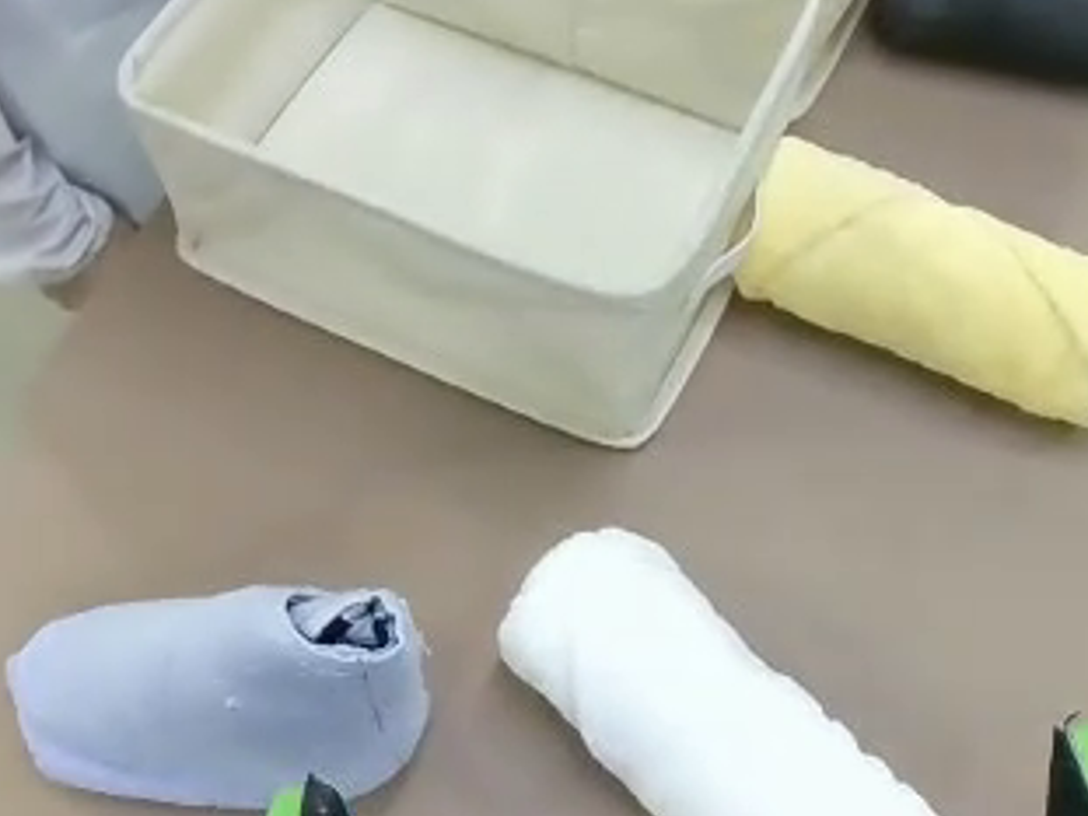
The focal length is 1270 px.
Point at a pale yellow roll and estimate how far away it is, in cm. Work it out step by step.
Position in the image: (904, 271)
Endpoints: (923, 361), (982, 215)
Span in pixels = √((982 - 923)² + (361 - 215)²) = 157 px
Actual span ≈ 7.8 cm
Depth = focal length · actual span / span in pixels = 1270 · 7.8 / 157 = 63.1 cm
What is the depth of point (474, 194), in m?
0.674
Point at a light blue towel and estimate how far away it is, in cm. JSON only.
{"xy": [250, 691], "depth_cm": 42.3}
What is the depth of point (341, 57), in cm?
71.6
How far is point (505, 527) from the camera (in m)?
0.598
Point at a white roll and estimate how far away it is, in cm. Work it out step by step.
Position in the image: (757, 779)
Endpoints: (655, 812), (789, 678)
Span in pixels = √((789 - 655)² + (812 - 678)²) = 190 px
Actual span ≈ 7.6 cm
Depth = focal length · actual span / span in pixels = 1270 · 7.6 / 190 = 50.8 cm
